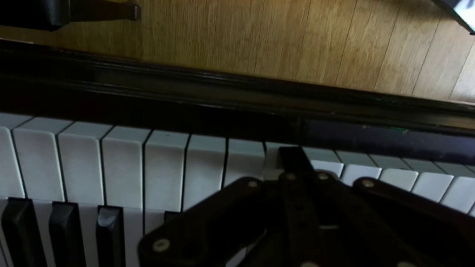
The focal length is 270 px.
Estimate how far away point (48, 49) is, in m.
0.198
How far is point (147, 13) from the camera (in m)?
0.798
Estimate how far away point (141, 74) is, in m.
0.189
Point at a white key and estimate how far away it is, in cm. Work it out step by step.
Position in the image: (206, 147)
Edge pixels: (185, 172), (222, 176)
Apparent span = √((222 − 185)² + (176 − 172)²) = 37 px
Actual span ≈ 2.2 cm
Distance = focal length × actual span / apparent span = 270 × 2.2 / 37 = 16.1 cm
